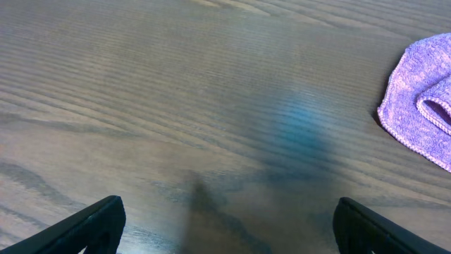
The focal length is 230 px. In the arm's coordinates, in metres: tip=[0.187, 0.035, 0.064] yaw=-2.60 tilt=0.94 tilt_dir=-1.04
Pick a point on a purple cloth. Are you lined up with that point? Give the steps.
Purple cloth: at (414, 110)
Where the gripper would land if it went straight down: (223, 225)
Error right in the image: about 0.173 m
Error up in the image: about 0.097 m
Image right, in the arm's axes = (cos(yaw), sin(yaw)) = (cos(-2.60), sin(-2.60)) = (-0.857, -0.516)
Image up, in the arm's axes = (-sin(yaw), cos(yaw)) = (0.516, -0.857)
Move = error right * image right + error up * image up = 0.173 * (-0.857, -0.516) + 0.097 * (0.516, -0.857) = (-0.098, -0.172) m
New position = tip + move = (0.187, 0.035) + (-0.098, -0.172) = (0.089, -0.137) m
Distance to move = sqrt((-0.098)^2 + (-0.172)^2) = 0.198 m
Lined up (within 0.02 m)? 0.198 >= 0.02, so no
